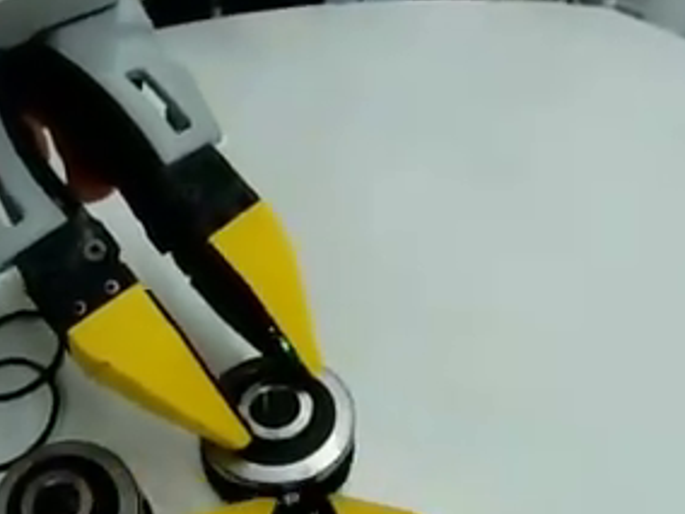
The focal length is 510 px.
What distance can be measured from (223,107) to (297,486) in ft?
0.87

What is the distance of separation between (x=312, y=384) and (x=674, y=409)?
0.436ft

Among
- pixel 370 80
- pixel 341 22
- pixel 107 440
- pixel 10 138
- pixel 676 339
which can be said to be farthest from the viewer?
pixel 341 22

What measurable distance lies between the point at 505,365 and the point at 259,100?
24.5 centimetres

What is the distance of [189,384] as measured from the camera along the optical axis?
0.11 m

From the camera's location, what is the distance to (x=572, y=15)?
702 mm

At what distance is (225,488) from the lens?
0.402 feet

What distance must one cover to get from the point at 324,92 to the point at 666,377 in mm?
280

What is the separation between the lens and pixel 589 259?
21.6 centimetres

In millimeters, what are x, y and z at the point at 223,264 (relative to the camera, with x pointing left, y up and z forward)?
(31, -2, 128)

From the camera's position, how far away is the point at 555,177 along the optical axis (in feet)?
0.89

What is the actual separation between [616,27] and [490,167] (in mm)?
627

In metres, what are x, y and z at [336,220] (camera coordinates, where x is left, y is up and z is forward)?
(0.003, 0.016, 0.226)

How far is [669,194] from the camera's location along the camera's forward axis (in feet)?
0.88

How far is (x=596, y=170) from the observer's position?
284 mm

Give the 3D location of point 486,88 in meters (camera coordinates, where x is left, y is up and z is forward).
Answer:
(-0.115, 0.132, 0.375)

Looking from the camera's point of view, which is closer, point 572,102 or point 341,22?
point 572,102

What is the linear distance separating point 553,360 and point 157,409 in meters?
0.13

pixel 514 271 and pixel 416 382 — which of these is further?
pixel 514 271

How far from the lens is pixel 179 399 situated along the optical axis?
0.11 metres

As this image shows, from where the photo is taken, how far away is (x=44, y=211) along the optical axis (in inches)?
4.08

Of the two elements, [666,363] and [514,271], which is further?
[514,271]

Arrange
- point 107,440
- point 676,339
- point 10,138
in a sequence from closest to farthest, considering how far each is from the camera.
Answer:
point 10,138 < point 107,440 < point 676,339
